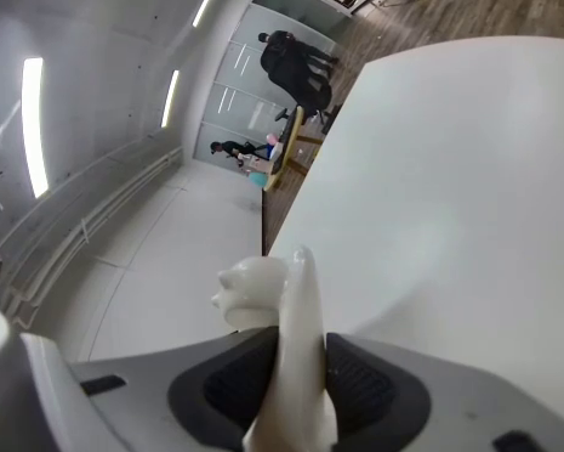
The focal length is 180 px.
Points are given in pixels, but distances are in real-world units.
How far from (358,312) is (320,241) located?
0.440 feet

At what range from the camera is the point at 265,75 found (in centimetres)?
392.5

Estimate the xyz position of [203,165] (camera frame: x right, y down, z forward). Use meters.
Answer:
(-2.384, -1.813, 5.274)

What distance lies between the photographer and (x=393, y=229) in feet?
0.523

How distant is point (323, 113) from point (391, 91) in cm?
210.5

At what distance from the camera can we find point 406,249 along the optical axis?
0.139 meters

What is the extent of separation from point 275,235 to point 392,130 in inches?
123.50

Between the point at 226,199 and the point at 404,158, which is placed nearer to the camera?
the point at 404,158

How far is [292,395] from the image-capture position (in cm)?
6.9

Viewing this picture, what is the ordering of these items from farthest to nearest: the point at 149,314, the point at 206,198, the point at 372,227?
the point at 206,198, the point at 149,314, the point at 372,227

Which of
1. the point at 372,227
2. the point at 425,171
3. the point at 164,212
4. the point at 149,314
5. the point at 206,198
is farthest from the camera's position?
the point at 206,198

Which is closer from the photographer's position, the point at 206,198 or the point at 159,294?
the point at 159,294

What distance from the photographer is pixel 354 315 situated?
0.569 ft

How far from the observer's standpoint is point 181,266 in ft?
8.763

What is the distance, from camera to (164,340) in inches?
70.14

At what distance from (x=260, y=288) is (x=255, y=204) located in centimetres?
489.2

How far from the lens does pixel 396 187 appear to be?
16.9cm

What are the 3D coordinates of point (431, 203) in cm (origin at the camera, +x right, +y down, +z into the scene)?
(12.6, -2.1, 12.7)

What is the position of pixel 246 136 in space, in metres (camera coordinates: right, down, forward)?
(-1.007, -2.488, 4.883)

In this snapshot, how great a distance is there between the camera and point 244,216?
4312 mm

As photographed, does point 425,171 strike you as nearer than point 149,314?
Yes

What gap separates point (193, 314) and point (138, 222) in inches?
78.66

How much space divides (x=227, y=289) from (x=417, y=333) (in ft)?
0.476
